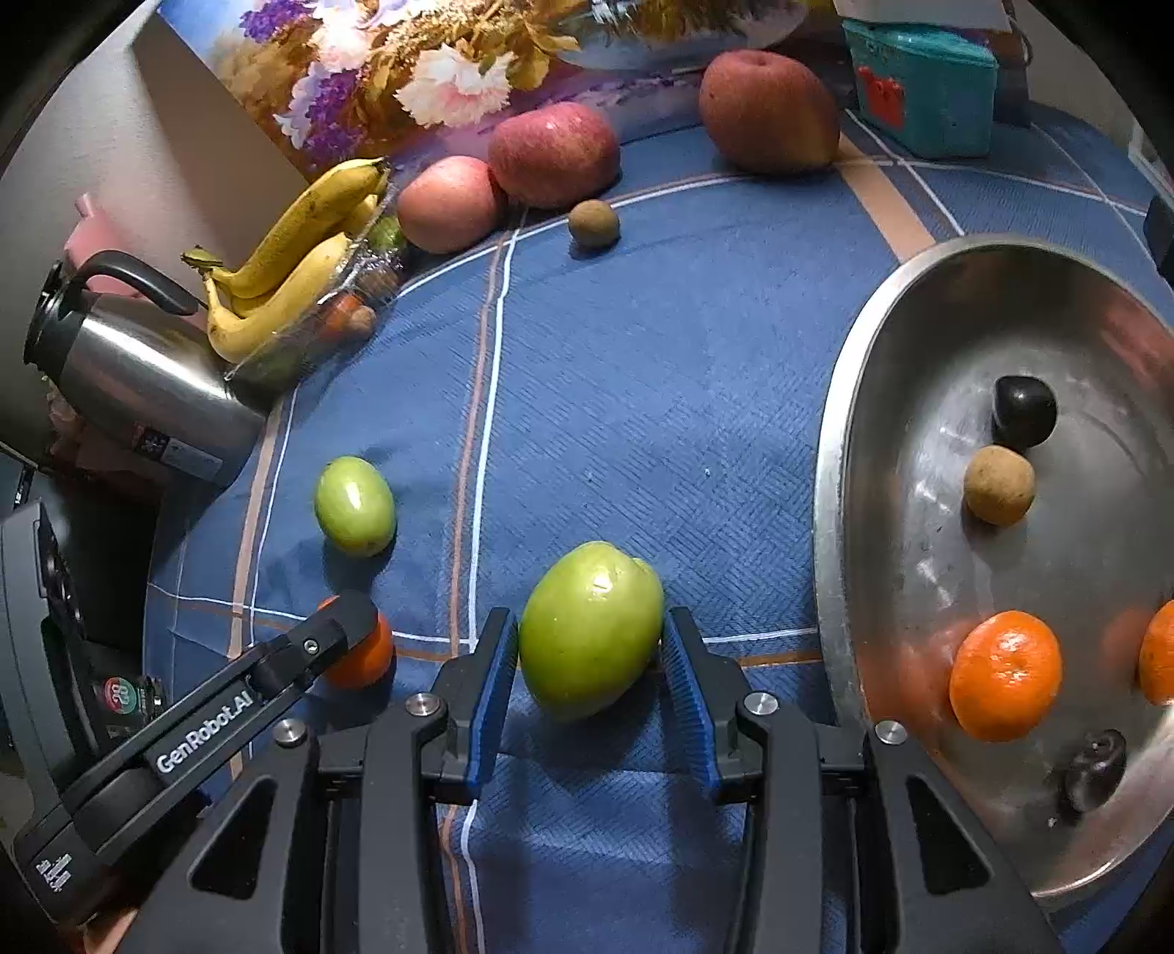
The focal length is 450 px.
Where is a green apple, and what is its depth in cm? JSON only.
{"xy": [588, 630], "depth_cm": 10.7}
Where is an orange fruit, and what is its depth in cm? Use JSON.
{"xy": [373, 657], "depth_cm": 15.6}
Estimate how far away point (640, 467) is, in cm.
15.7
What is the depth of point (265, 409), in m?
0.318
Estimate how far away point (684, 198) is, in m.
0.190
